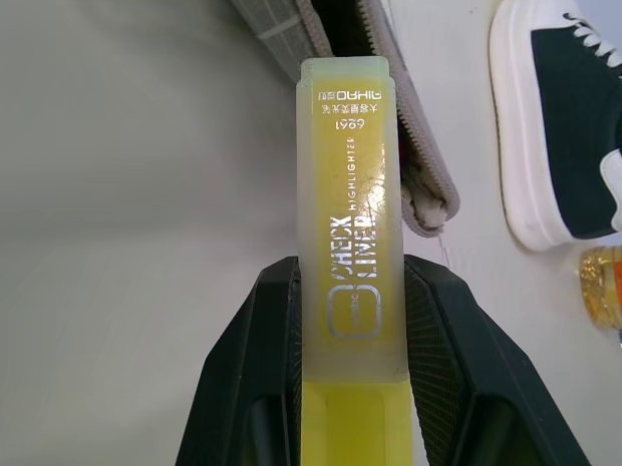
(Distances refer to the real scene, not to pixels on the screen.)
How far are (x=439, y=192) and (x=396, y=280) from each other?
5.2 centimetres

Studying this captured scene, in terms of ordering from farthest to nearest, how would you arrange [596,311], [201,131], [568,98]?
[596,311]
[568,98]
[201,131]

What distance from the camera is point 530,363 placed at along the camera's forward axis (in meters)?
0.06

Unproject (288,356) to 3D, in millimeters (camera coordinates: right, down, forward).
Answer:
(-4, 20, 63)

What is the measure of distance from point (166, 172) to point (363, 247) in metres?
0.09

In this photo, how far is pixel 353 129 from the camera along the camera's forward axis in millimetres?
95

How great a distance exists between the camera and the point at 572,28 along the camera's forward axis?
329 millimetres

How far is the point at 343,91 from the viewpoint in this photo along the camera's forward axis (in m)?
0.10

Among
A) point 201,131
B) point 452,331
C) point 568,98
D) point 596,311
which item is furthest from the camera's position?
point 596,311

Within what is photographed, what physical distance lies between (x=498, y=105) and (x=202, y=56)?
28.0 centimetres

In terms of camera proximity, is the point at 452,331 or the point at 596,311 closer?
the point at 452,331

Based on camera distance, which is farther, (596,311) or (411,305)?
(596,311)

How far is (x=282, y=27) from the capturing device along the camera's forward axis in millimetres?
123

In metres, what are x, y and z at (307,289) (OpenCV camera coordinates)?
(-0.001, 0.013, 0.089)

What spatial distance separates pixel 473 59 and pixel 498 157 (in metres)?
0.09

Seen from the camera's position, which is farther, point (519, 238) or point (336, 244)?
point (519, 238)

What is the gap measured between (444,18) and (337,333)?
1.101ft

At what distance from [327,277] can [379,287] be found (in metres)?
0.01

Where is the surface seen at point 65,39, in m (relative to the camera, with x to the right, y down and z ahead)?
(-0.084, -0.067, 0.134)

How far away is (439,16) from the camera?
32.5cm

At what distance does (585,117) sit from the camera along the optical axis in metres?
0.30

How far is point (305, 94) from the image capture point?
0.319 feet

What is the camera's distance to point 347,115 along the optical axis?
9.6 cm
